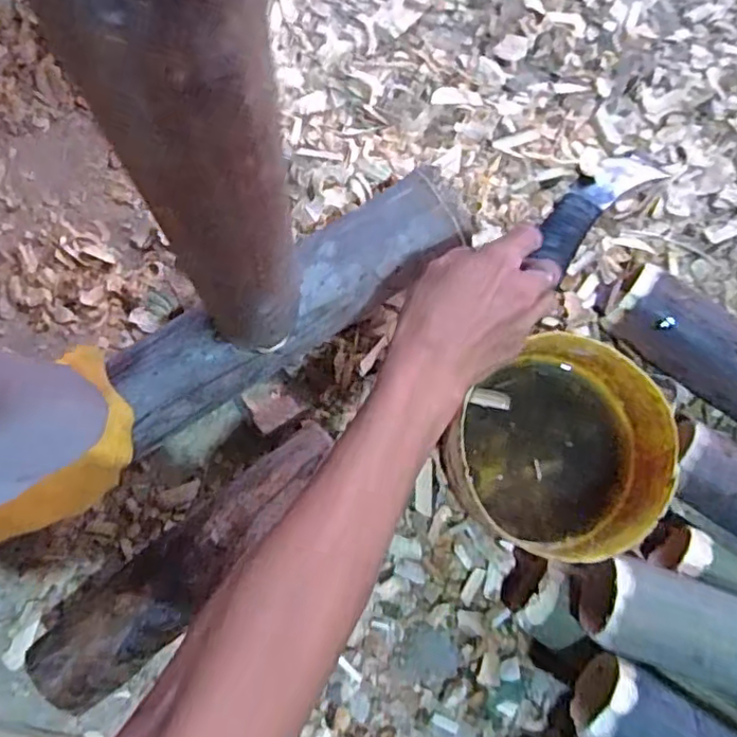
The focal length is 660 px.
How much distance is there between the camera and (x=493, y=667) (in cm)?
50.7

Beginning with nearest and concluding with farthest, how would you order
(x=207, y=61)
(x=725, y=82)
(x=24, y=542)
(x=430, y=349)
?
(x=207, y=61), (x=430, y=349), (x=24, y=542), (x=725, y=82)

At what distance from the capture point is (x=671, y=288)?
1.659 feet

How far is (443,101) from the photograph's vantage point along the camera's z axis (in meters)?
0.583

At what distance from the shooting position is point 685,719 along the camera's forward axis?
0.400 metres

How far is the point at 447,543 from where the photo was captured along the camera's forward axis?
1.716ft

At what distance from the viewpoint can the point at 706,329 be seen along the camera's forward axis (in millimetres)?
500

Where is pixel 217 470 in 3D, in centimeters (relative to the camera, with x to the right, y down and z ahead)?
(-12.3, 8.3, 53.5)

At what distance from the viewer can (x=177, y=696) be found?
0.246m

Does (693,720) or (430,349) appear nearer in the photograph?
(430,349)

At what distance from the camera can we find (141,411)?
1.484ft

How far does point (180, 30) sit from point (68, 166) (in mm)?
496

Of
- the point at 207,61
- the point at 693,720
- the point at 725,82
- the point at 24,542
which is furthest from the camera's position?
the point at 725,82

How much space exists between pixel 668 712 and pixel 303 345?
33.4 cm

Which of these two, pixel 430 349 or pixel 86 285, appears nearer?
pixel 430 349

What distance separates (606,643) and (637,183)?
0.372 m

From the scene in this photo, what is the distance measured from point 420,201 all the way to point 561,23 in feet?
0.880

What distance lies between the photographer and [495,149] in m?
0.573

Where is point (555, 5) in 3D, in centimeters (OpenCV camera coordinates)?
(17.0, -33.0, 59.7)

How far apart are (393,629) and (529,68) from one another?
501mm

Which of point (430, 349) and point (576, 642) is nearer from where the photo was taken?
point (430, 349)

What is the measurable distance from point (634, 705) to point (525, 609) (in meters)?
0.095

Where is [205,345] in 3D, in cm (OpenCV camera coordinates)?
(-11.3, -1.6, 45.5)
